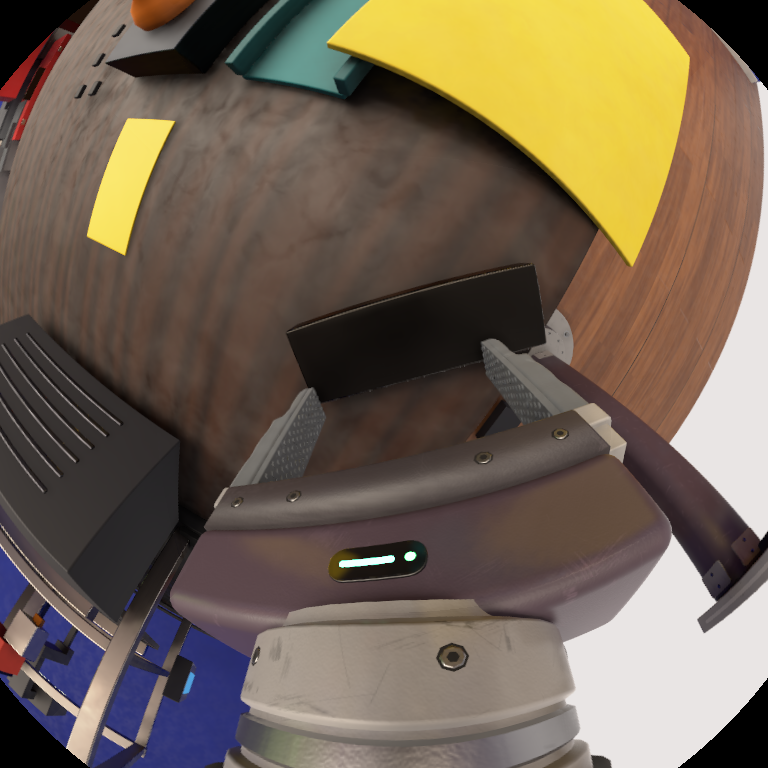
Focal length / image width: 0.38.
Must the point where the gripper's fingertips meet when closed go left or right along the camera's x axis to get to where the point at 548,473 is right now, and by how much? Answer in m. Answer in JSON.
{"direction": "right", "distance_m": 0.025}

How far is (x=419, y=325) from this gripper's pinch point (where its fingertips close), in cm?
3.9

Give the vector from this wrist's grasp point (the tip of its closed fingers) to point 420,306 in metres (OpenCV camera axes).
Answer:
(0.014, -0.049, -0.002)

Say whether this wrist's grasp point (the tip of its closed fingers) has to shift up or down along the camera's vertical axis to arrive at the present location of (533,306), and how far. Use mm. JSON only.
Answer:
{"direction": "up", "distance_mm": 52}

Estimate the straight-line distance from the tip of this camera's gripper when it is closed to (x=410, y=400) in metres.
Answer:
0.056

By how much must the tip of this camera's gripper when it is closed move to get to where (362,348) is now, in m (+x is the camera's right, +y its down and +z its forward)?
(-0.025, -0.022, 0.011)

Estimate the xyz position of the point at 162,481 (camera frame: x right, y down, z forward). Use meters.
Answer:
(-0.219, 0.096, 0.219)

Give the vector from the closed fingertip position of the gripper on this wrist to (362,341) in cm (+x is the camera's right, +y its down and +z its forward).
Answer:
(-2.5, -2.7, 0.9)

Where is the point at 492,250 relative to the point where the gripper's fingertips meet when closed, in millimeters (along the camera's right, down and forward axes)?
(69, -96, 3)

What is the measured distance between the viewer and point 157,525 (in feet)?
0.743

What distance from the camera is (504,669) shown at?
2.2 centimetres

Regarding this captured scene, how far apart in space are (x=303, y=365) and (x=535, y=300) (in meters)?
0.170

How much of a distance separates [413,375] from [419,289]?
0.059 metres

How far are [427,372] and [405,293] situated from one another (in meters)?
0.057

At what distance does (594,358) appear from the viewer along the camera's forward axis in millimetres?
963

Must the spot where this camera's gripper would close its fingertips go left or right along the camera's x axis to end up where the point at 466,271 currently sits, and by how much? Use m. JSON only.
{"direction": "right", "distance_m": 0.050}

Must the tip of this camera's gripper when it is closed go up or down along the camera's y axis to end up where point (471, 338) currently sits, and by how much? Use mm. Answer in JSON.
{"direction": "up", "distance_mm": 29}

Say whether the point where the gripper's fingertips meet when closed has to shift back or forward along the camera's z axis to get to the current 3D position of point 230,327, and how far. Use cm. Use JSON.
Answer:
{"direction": "forward", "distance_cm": 3.2}

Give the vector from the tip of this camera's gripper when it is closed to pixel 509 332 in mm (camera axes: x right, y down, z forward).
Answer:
(77, -34, 2)

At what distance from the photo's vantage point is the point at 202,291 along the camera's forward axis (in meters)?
0.206
